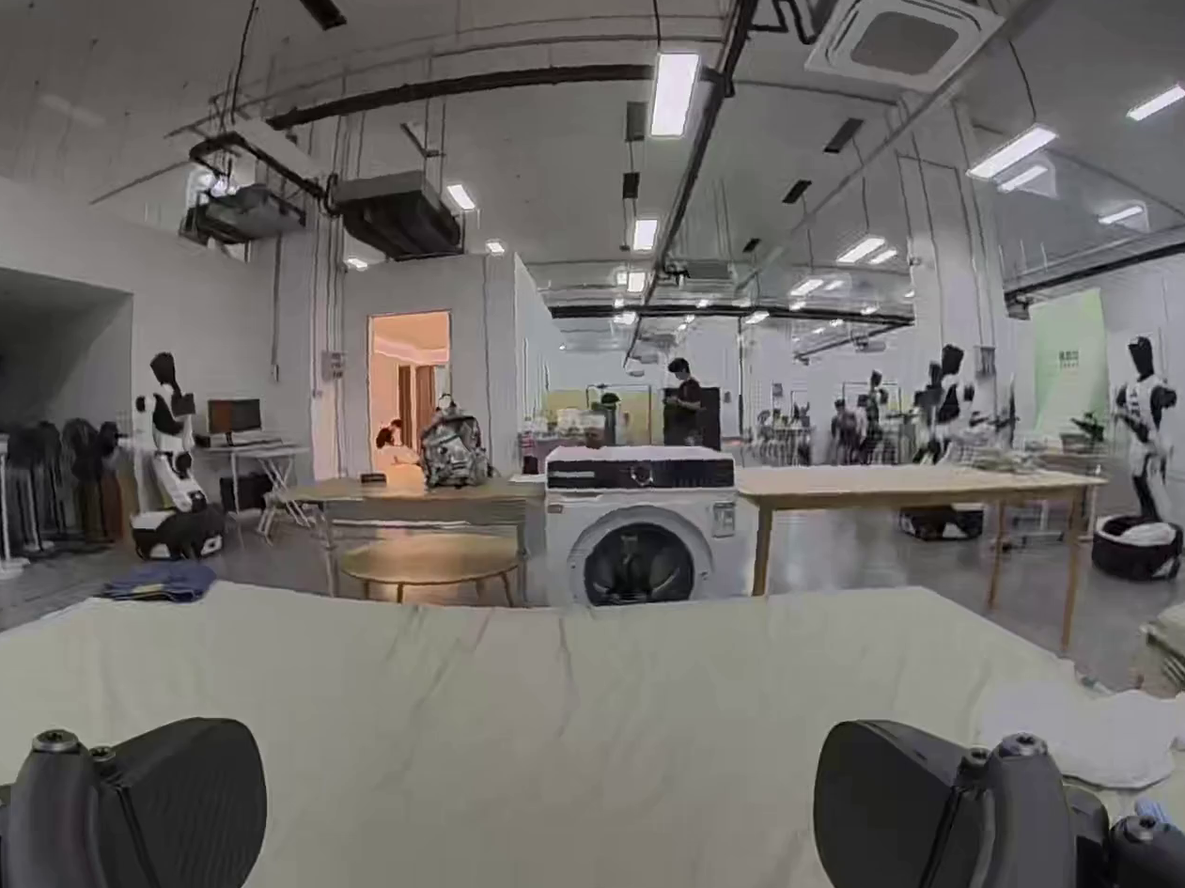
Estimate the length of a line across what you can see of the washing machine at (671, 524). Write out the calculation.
True span ~ 63.1 cm
Endpoints: (545, 526), (746, 524)
Apparent span = sqrt((746 - 545)**2 + (526 - 524)**2) = 201 px
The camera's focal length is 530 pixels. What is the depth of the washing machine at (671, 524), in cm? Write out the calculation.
Depth = focal length * true span / apparent span = 530 * 63.1 / 201 = 166.4 cm
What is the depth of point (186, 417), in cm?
354.9
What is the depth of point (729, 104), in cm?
592.0
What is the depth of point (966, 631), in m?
0.772
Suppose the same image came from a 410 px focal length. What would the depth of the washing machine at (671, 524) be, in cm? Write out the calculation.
Depth = focal length * true span / apparent span = 410 * 63.1 / 201 = 128.7 cm
